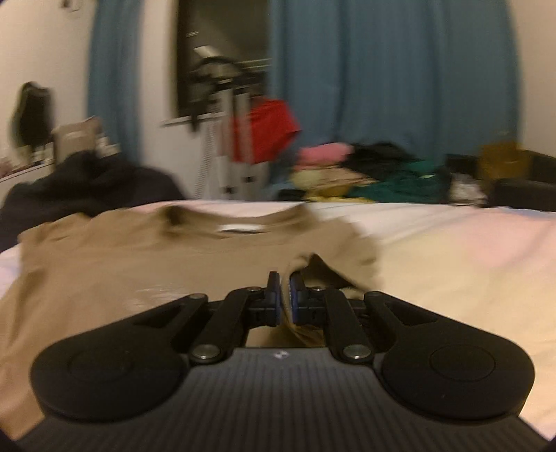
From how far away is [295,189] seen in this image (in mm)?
1122

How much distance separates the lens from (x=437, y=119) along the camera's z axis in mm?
1179

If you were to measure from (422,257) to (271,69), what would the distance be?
1.264m

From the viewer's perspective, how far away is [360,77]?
1.168m

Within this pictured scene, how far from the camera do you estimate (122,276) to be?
23.0cm

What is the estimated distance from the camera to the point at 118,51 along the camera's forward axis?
1316 millimetres

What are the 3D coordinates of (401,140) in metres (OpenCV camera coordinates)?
(0.645, -0.406, 1.251)

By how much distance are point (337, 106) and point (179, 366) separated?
4.428ft

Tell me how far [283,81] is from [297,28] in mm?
325

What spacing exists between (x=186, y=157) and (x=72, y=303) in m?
1.539

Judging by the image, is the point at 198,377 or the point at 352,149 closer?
the point at 198,377

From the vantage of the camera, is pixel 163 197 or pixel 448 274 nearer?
pixel 448 274

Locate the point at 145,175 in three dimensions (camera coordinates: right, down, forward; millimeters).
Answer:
(-279, -83, 469)

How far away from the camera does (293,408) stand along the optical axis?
4.1 cm

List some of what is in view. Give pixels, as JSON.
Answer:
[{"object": "curtained window", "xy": [222, 59]}]

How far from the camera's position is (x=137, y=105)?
149.9 cm

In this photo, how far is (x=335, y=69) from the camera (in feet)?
3.813

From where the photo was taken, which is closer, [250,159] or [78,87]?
[250,159]
